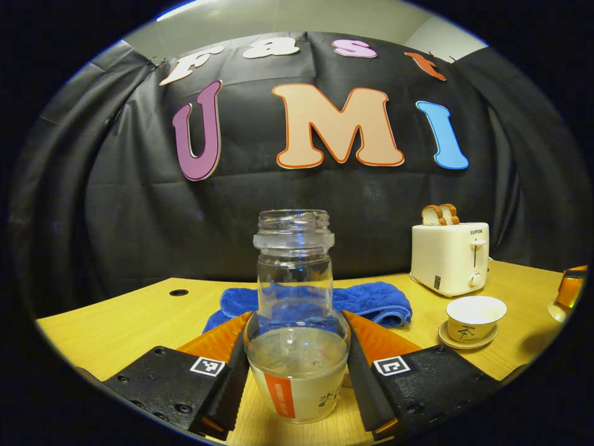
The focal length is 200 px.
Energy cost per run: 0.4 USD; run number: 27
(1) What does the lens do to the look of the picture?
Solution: It gives a wide fisheye view with curved edges and dark corners.
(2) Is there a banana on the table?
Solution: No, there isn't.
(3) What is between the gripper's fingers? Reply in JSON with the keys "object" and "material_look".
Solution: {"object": "bottle", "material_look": "clear"}
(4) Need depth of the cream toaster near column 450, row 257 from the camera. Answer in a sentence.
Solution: Along the camera's viewing axis, the cream toaster near column 450, row 257 is 29.6 cm out.
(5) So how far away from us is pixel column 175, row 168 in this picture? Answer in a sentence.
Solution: Looking through the camera, pixel column 175, row 168 is about 55.4 cm away.
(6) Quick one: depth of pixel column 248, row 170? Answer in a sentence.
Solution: Pixel column 248, row 170 is at a depth of 52.0 cm.
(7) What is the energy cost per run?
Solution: The energy cost per run is 0.4 USD.
